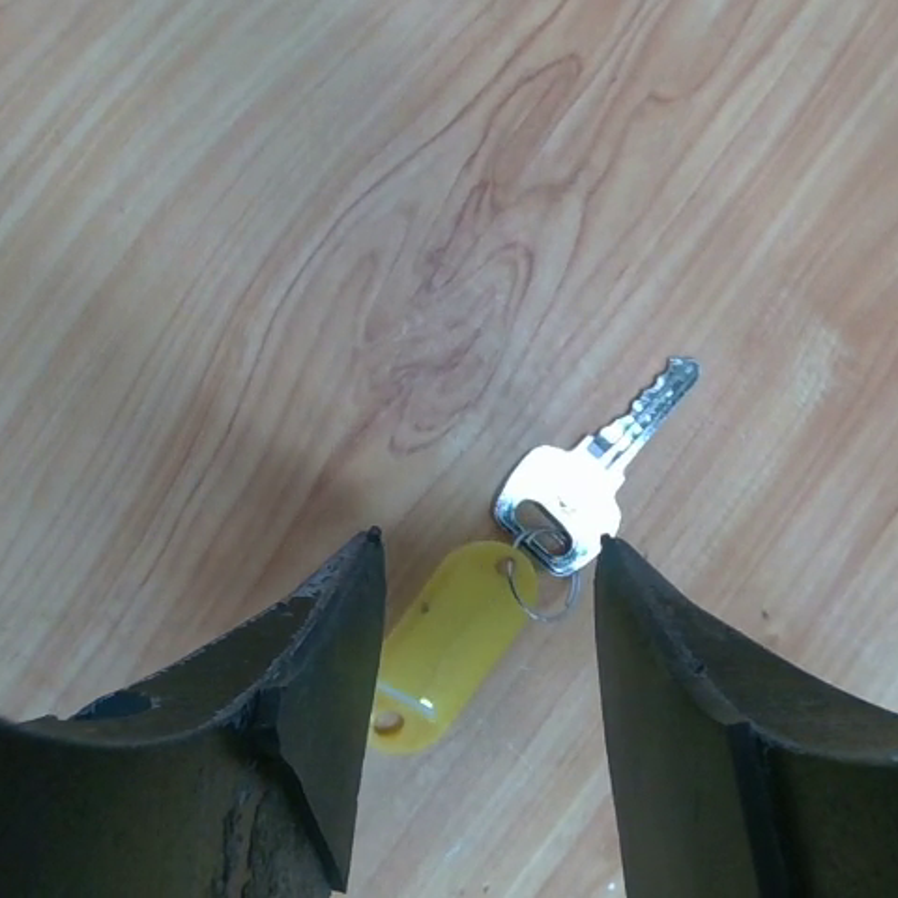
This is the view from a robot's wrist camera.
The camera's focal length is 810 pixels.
Turn the image a quarter turn counterclockwise. Which of the silver key seen at x=592, y=472 or the yellow tag seen at x=449, y=646 would then be further right?
the yellow tag
Poking the silver key seen at x=592, y=472 so it moves toward the image's vertical centre line: left or right side?
right
If the gripper ignored the item closer to the image's top edge, which of the silver key seen at x=592, y=472 or the yellow tag seen at x=449, y=646 would it pick?
the yellow tag
Suppose each object is pasted where the other one was. Is the silver key seen at x=592, y=472 now to the left or right of the yellow tag seen at x=449, y=646?
left
